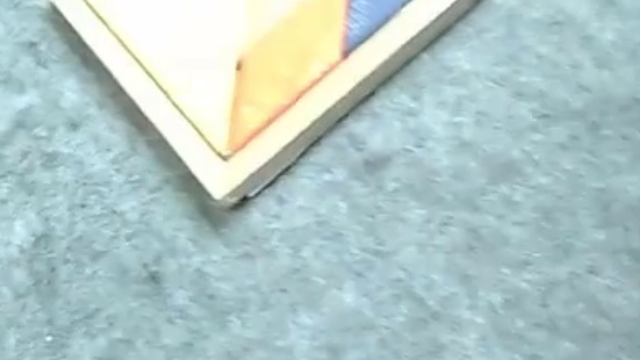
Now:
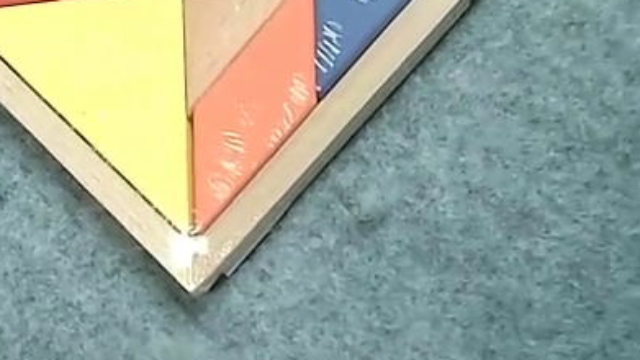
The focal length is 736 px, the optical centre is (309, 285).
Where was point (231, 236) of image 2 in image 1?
[257, 159]
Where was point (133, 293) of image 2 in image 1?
[169, 207]
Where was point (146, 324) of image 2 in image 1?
[176, 233]
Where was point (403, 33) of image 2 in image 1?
[421, 16]
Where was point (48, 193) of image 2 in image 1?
[114, 124]
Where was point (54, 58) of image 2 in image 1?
[139, 18]
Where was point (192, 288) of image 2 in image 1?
[219, 198]
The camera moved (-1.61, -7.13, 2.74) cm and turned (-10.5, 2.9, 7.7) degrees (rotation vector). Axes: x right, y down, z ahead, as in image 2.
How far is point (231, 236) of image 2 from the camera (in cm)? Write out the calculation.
In image 1: (257, 159)
Lens distortion: small
Without the rotation = (257, 159) rotated by (10.5, -2.9, -7.7) degrees = (189, 25)
Parallax in y = 25 − 236 = -211 px
Pixels from centre = 25 − 285 = -260 px
Depth = (focal length × move down − pixels from centre × move ahead) ÷ parallax = (736 × (-7.13) − (-260) × 2.74) ÷ (-211) = (-5247.68 − (-712.4)) ÷ (-211) = -4535.28 ÷ (-211) = 21.5 cm
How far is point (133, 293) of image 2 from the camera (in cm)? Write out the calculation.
In image 1: (169, 207)
Lens distortion: small
Without the rotation = (169, 207) rotated by (10.5, -2.9, -7.7) degrees = (105, 88)
Parallax in y = 88 − 293 = -205 px
Pixels from centre = 88 − 285 = -197 px
Depth = (focal length × move down − pixels from centre × move ahead) ÷ parallax = (736 × (-7.13) − (-197) × 2.74) ÷ (-205) = (-5247.68 − (-539.78)) ÷ (-205) = -4707.9 ÷ (-205) = 23.0 cm
